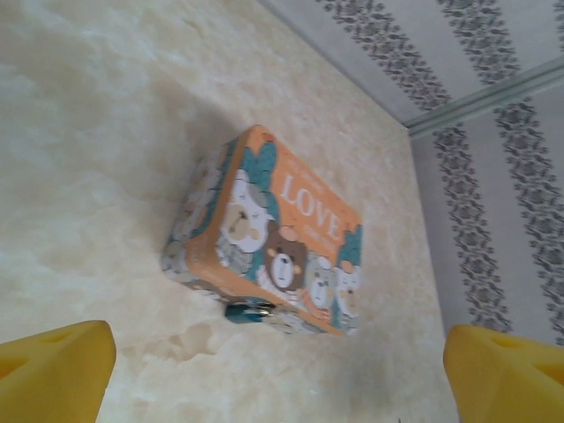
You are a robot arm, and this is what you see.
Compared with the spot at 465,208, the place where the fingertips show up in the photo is lower.
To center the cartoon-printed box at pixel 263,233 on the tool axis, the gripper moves 1.2 centimeters left and 5.4 centimeters down.
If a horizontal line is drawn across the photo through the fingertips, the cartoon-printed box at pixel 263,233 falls above it.
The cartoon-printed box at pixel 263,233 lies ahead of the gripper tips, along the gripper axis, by 15.6 centimeters.
